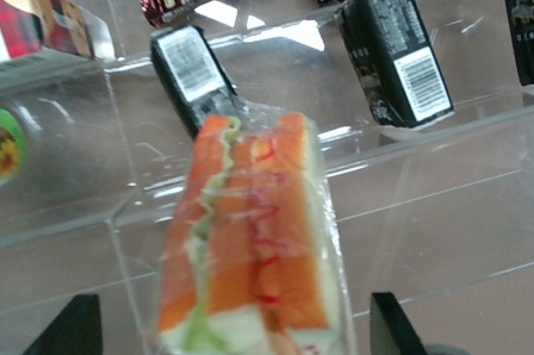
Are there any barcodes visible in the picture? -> Yes, there are.
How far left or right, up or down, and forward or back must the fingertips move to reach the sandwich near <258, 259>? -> Right by 7 millimetres; up by 26 millimetres; back by 32 millimetres
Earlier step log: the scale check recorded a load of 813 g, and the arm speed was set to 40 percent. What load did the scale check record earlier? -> The scale check recorded a load of 813 g.
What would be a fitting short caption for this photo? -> Wrapped sandwich near a robot gripper
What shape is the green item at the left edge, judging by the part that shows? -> Round
